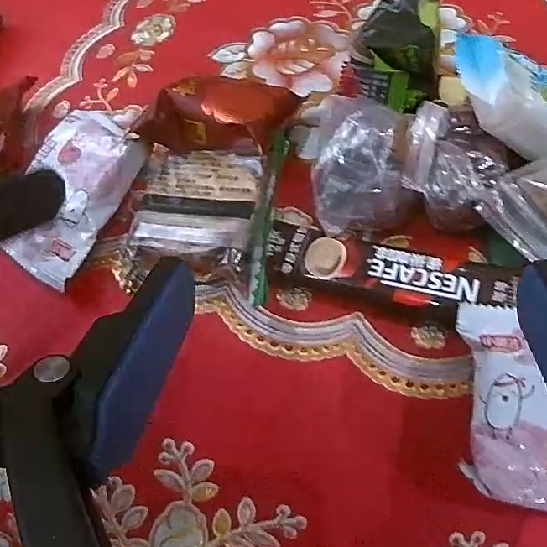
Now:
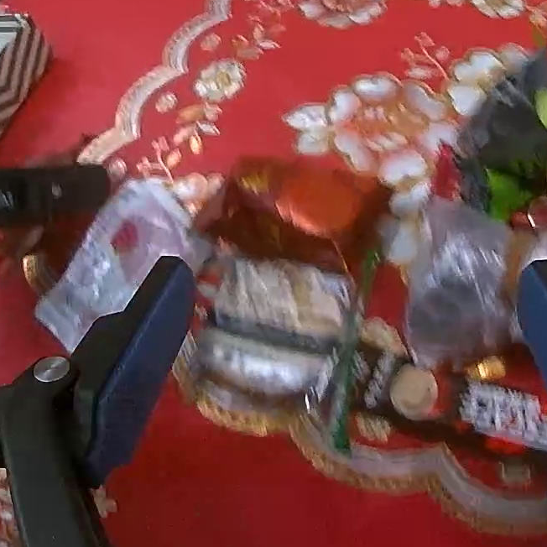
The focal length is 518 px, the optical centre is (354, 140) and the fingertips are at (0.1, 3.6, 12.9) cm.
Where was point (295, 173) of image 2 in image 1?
[217, 82]
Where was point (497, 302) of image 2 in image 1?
[389, 164]
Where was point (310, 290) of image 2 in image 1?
[230, 169]
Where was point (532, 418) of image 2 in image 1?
[435, 275]
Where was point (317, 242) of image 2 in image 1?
[235, 130]
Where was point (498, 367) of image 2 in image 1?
[404, 238]
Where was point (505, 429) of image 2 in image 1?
[410, 284]
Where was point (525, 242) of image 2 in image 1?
[413, 117]
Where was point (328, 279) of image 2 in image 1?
[245, 160]
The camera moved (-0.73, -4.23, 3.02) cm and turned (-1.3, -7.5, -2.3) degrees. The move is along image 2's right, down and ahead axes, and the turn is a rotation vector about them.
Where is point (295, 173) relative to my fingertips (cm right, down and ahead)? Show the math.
Match in image 1: (217, 82)
Lens distortion: small
With the camera's turn undone = (217, 82) rotated by (1.3, 7.5, 2.3) degrees = (290, 68)
Parallax in y = 68 − 173 = -105 px
Pixels from centre = 68 − 140 = -72 px
Depth = (focal length × move down − pixels from centre × move ahead) / parallax = (518 × (-4.23) − (-72) × 3.02) / (-105) = (-2191.14 − (-217.44)) / (-105) = -1973.7 / (-105) = 18.8 cm
Right of the camera = (x − centre x) × depth / focal length = (295 − 354) × 18.8 / 518 = -2.1 cm
Down from the camera = (y − centre y) × depth / focal length = (173 − 140) × 18.8 / 518 = 1.2 cm
Offset = (right, down, depth) − fingertips = (-2.1, 1.2, 18.8) − (0.1, 3.6, 12.9) = (-2.2, -2.4, 5.9) cm
Between the fingers? no
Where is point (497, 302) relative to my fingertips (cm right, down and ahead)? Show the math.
Match in image 1: (389, 164)
Lens distortion: large, but it has little effect on this depth
With the camera's turn undone = (389, 164) rotated by (1.3, 7.5, 2.3) degrees = (457, 155)
Parallax in y = 155 − 302 = -147 px
Pixels from centre = 155 − 140 = 15 px
Depth = (focal length × move down − pixels from centre × move ahead) / parallax = (518 × (-4.23) − 15 × 3.02) / (-147) = (-2191.14 − 45.3) / (-147) = -2236.44 / (-147) = 15.2 cm
Right of the camera ≈ 4.4 cm
Down from the camera ≈ 5.1 cm
Offset = (right, down, depth) − fingertips = (4.4, 5.1, 15.2) − (0.1, 3.6, 12.9) = (4.3, 1.5, 2.3) cm
Between the fingers? no
